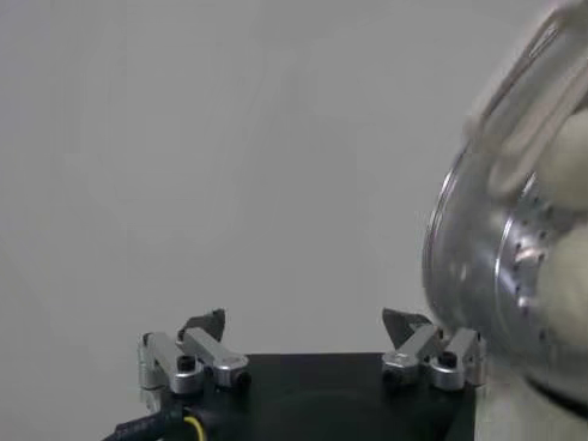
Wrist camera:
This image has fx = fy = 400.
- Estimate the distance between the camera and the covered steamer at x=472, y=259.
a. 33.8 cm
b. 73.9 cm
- a
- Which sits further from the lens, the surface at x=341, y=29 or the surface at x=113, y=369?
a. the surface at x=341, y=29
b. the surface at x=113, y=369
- b
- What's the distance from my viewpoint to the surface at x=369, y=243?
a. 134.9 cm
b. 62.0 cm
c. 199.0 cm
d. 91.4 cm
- b
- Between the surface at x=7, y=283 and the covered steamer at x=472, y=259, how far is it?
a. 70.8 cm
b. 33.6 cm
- a
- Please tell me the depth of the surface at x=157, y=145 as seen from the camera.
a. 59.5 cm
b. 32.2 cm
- a
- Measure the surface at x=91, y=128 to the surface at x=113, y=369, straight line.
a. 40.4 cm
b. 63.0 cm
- a
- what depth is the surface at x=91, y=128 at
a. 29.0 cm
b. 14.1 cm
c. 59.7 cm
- c
